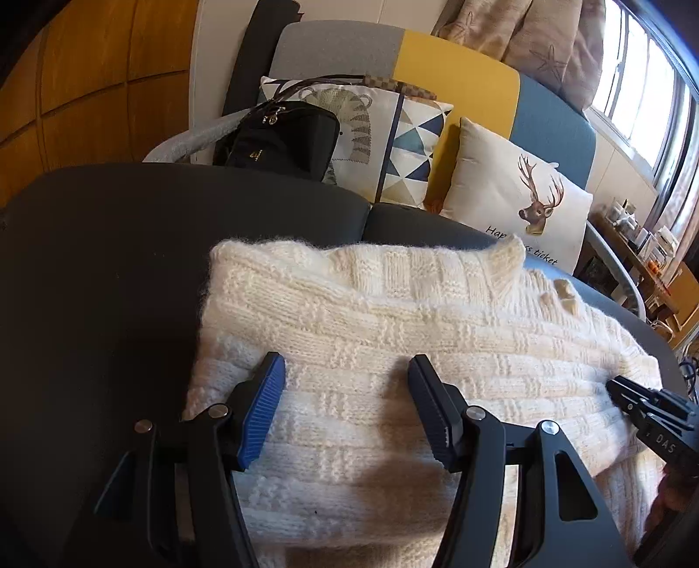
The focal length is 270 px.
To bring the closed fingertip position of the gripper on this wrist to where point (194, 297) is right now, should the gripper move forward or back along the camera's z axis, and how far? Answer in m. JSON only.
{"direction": "forward", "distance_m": 0.025}

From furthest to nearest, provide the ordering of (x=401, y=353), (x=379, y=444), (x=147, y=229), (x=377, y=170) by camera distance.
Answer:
1. (x=377, y=170)
2. (x=147, y=229)
3. (x=401, y=353)
4. (x=379, y=444)

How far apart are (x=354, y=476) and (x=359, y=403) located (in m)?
0.03

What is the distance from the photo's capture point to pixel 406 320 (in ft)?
0.46

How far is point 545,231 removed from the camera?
22.82 inches

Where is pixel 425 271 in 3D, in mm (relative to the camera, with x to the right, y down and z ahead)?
(52, -13, 167)

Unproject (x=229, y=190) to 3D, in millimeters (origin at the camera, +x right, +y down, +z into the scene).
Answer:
(-120, -106, 251)

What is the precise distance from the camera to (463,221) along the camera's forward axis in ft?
2.06

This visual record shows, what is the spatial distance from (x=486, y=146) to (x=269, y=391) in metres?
0.72

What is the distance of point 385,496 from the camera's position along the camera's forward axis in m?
0.09

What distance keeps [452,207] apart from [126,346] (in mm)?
703

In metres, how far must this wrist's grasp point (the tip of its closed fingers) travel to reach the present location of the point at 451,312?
0.07

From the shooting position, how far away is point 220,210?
0.22 meters

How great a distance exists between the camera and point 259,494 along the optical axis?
0.08 m

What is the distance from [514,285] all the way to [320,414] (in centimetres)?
16.4

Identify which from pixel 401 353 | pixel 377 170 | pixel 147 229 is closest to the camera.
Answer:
pixel 401 353

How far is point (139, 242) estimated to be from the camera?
0.18 metres

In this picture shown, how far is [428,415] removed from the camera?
0.09m

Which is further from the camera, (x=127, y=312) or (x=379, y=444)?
(x=127, y=312)

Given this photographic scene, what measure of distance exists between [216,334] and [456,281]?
0.473 ft

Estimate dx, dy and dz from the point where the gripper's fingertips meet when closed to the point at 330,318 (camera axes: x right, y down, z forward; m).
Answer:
(-0.006, -0.021, 0.003)

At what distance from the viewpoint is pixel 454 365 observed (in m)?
0.13

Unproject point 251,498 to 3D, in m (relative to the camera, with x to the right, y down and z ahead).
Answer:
(-0.037, 0.082, 0.079)

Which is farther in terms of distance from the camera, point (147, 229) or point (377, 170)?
point (377, 170)

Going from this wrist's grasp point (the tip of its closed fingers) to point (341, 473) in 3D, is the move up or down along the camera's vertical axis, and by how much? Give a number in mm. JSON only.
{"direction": "down", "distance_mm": 38}

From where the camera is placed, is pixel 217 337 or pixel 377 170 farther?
pixel 377 170

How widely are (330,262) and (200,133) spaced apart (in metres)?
0.55
